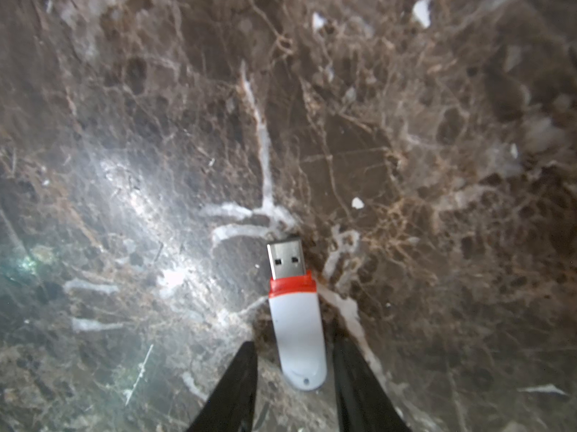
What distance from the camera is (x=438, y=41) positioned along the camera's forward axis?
72 millimetres

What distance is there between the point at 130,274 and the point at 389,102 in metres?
0.113

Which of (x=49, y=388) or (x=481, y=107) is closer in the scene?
(x=481, y=107)

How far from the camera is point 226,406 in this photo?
6.4cm

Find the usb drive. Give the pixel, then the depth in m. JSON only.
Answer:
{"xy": [298, 328], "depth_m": 0.088}

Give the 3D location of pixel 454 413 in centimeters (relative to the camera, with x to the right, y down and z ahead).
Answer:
(6.8, 7.6, 9.7)

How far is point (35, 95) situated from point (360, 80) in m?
0.113

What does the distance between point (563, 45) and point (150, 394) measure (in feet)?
0.631

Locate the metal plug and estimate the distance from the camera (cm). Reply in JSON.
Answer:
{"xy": [286, 258], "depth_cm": 8.7}

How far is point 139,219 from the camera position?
0.309ft

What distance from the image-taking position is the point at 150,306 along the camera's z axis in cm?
10.1

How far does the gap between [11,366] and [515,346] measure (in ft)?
0.705

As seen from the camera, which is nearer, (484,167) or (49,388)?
(484,167)

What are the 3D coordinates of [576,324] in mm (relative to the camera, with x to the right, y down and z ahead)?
(106, 37, 84)

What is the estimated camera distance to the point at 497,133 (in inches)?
2.95

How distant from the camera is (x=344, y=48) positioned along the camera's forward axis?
75 mm

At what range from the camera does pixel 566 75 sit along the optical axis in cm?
7.0

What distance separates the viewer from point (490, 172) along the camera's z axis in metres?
0.078
